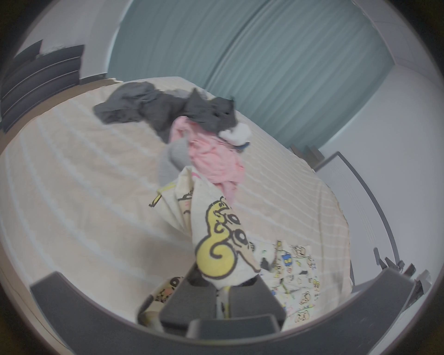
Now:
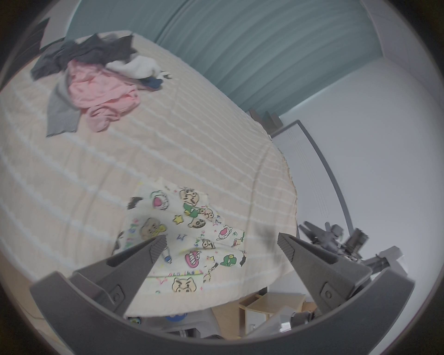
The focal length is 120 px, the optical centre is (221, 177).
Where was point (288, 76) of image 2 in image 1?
[323, 110]
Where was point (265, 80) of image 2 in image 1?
[303, 118]
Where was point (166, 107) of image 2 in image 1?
[255, 169]
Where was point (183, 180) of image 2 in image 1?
[288, 237]
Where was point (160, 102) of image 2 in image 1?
[250, 164]
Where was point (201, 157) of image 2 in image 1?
[290, 213]
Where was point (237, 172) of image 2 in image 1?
[309, 219]
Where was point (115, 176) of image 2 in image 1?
[255, 247]
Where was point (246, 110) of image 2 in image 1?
[287, 147]
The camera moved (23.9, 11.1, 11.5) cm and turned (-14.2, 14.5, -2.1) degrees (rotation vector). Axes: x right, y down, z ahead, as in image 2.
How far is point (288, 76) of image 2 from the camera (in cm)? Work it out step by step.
In image 1: (323, 110)
Lens distortion: too large to triangulate
Estimated depth ~ 105.1 cm
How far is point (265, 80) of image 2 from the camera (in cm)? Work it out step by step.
In image 1: (303, 118)
Lens distortion: too large to triangulate
Estimated depth ~ 112.3 cm
